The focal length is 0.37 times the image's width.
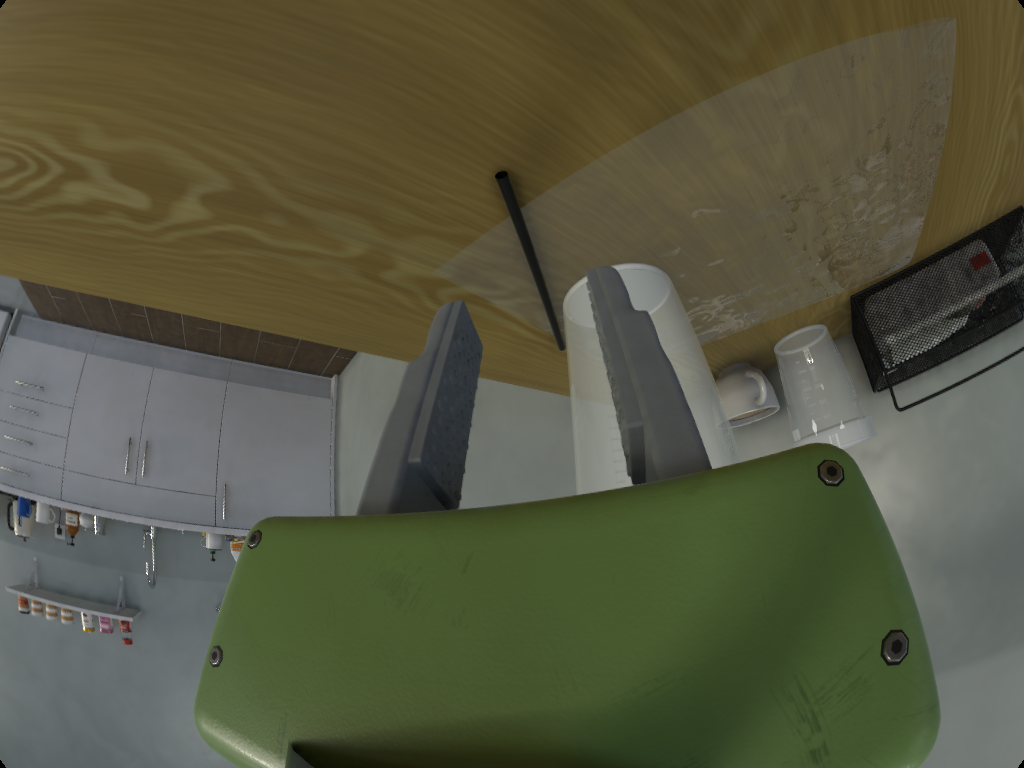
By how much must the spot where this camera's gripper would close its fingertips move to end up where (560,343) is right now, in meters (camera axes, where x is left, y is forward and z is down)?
(-0.031, 0.154, 0.002)

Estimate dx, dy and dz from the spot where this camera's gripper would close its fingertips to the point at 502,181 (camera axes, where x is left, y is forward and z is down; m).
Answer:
(0.011, 0.004, -0.052)

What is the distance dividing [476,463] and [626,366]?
84.1 centimetres

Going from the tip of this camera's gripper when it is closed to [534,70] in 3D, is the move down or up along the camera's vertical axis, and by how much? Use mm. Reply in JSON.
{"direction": "up", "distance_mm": 77}

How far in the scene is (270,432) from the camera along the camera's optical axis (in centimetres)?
165.8

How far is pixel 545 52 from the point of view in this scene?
96 mm

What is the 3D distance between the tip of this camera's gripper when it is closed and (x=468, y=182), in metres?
0.062

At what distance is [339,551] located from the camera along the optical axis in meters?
0.051

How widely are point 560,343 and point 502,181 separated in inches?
6.47

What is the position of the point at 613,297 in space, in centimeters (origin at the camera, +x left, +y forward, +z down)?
(-2.9, 10.4, -2.4)

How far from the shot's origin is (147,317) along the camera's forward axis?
117.7 cm

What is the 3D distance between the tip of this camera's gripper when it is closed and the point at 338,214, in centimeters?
10.1

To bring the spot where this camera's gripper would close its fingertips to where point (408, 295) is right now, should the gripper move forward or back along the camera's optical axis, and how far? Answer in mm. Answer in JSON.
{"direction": "forward", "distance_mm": 83}

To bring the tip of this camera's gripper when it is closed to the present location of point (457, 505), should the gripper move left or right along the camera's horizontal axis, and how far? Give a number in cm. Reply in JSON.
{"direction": "left", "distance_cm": 2.1}

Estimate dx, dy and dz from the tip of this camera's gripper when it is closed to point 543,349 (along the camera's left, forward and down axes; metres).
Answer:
(-0.019, 0.174, 0.005)

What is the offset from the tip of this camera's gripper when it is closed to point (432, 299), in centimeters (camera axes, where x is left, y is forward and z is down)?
(5.7, 9.0, -2.0)

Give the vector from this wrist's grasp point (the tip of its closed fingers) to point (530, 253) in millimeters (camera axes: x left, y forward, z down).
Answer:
(-3, 52, -35)

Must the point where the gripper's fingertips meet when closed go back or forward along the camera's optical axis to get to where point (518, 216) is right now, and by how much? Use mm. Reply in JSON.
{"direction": "forward", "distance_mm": 26}

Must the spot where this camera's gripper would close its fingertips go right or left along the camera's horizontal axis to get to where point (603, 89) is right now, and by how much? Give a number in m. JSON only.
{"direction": "right", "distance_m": 0.027}
